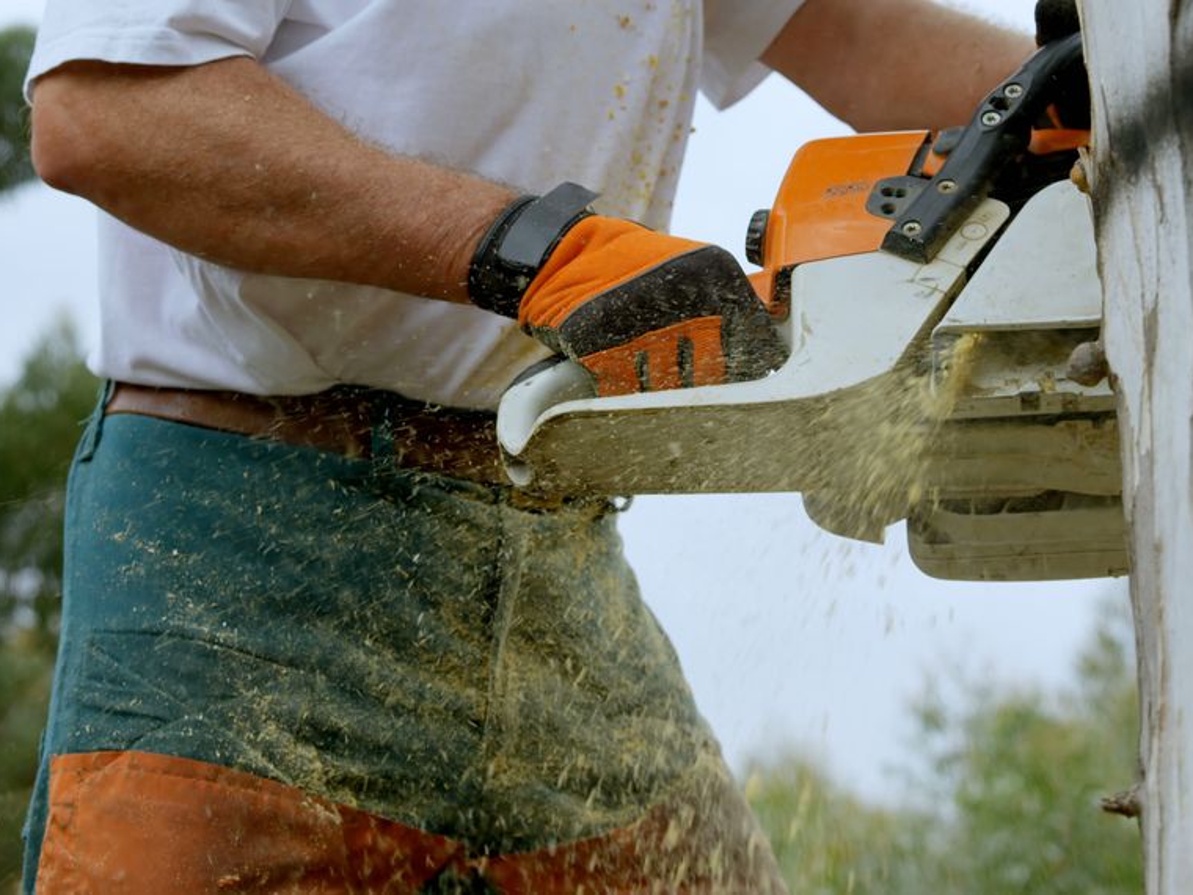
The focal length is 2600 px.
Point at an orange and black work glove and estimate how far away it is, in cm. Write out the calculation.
Location: (620, 295)
Opposite edges: (482, 241), (784, 360)
Size in the image = √((784 - 482)² + (360 - 241)²) = 325 px
Real size ≈ 18.3 cm
Depth = focal length · real size / size in the image = 2600 · 18.3 / 325 = 146.4 cm
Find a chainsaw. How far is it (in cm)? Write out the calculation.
Location: (895, 357)
Opposite edges: (529, 489), (1099, 284)
Size in the image = √((1099 - 529)² + (489 - 284)²) = 606 px
Real size ≈ 33.6 cm
Depth = focal length · real size / size in the image = 2600 · 33.6 / 606 = 144.2 cm
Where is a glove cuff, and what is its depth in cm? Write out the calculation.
Location: (523, 247)
Opposite edges: (473, 302), (575, 186)
Size in the image = √((575 - 473)² + (302 - 186)²) = 154 px
Real size ≈ 9.0 cm
Depth = focal length · real size / size in the image = 2600 · 9.0 / 154 = 151.9 cm
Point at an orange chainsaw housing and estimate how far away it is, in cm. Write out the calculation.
Location: (843, 200)
Opposite edges: (747, 278), (1087, 132)
Size in the image = √((1087 - 747)² + (278 - 132)²) = 370 px
Real size ≈ 21.6 cm
Depth = focal length · real size / size in the image = 2600 · 21.6 / 370 = 151.8 cm
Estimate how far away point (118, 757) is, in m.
1.598
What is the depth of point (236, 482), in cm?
166.7
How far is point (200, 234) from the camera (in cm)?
156.5
